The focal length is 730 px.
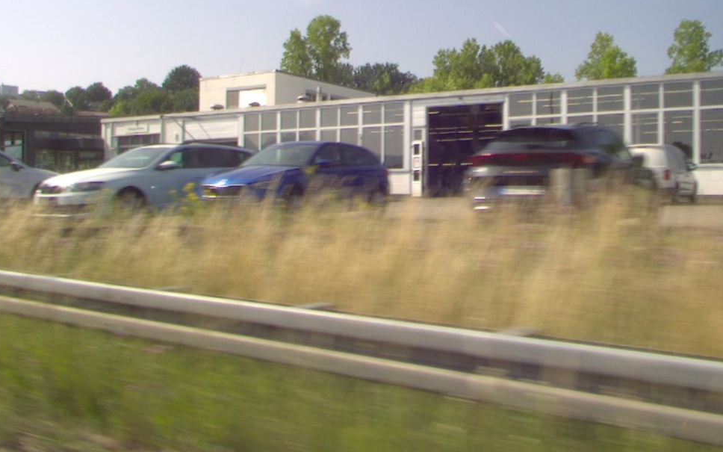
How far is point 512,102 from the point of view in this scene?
3004 centimetres

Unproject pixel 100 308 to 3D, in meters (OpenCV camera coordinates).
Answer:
(-1.78, 0.54, 5.22)

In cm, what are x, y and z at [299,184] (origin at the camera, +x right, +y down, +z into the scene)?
(-100, -67, 1201)

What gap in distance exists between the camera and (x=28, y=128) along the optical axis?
44181 millimetres

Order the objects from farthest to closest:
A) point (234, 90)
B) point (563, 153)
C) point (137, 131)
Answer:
point (234, 90) > point (137, 131) > point (563, 153)

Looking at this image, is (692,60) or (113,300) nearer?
(113,300)

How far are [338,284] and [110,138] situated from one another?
4281 cm

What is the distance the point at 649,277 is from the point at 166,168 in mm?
9289

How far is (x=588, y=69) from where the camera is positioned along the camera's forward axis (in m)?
76.3

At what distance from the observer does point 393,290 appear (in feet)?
17.6

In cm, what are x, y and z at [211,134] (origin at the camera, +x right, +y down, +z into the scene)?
(-806, -484, 4025)

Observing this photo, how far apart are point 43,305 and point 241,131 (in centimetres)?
3470

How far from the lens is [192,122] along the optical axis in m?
40.9

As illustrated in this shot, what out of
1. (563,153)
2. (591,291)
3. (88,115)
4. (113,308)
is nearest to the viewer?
(591,291)

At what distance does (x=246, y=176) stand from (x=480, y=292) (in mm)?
7105

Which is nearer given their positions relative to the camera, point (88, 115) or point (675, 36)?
point (88, 115)

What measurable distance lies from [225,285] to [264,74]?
57829mm

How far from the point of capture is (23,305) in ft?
18.1

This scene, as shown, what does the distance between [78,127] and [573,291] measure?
46594 millimetres

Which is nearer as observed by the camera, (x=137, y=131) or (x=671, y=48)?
(x=137, y=131)

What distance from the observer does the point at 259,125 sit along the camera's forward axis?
129ft

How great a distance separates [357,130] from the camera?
3809cm

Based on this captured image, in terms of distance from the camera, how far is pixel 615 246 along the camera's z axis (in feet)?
17.2
